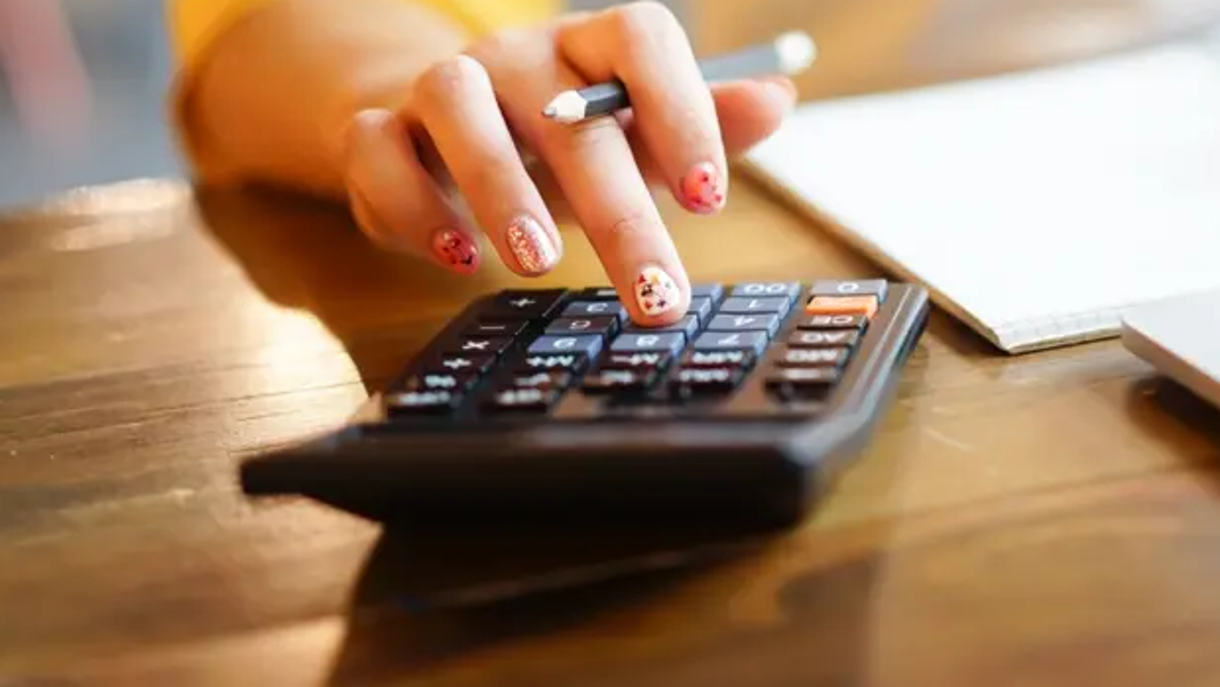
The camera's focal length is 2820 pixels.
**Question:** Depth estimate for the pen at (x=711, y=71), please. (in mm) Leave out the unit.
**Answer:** 837

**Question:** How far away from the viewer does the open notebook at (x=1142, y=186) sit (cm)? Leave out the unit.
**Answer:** 80.8

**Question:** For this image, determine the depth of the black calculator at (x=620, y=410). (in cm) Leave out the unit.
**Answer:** 61.1

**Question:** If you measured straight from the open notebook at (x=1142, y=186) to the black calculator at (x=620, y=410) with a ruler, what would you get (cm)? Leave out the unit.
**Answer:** 24.0

